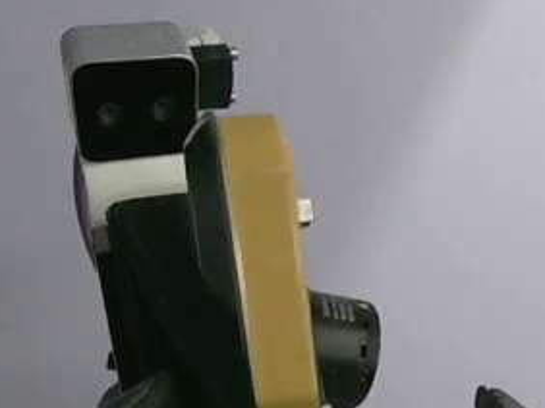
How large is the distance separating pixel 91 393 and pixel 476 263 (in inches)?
16.93

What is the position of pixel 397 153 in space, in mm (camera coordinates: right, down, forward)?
(131, -52, 798)

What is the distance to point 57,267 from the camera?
0.770 m

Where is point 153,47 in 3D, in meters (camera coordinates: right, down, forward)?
(-0.039, -0.052, 0.268)

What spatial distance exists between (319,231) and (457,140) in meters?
0.175

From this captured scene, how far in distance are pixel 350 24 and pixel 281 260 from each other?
26.94 inches

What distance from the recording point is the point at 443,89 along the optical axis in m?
0.801

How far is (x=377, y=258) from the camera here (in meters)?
0.800

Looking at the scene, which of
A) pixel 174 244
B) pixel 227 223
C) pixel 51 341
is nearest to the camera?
pixel 227 223

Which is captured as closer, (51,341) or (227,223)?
(227,223)

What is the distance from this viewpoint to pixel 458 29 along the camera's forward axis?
2.628ft

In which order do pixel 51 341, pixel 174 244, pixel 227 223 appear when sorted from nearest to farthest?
pixel 227 223
pixel 174 244
pixel 51 341

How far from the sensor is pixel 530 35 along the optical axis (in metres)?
0.812

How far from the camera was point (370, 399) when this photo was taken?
82.1 cm

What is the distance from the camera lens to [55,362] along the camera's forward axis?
0.774 metres

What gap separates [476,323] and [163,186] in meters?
0.611

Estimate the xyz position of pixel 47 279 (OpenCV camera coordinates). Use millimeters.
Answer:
(-221, 76, 770)

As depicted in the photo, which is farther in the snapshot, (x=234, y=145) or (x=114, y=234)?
(x=114, y=234)

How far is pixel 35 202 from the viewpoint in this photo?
0.767 metres

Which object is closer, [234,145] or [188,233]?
[234,145]

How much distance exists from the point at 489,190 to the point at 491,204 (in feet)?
0.049

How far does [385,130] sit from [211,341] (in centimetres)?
59.5

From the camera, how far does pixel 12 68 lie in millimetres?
763
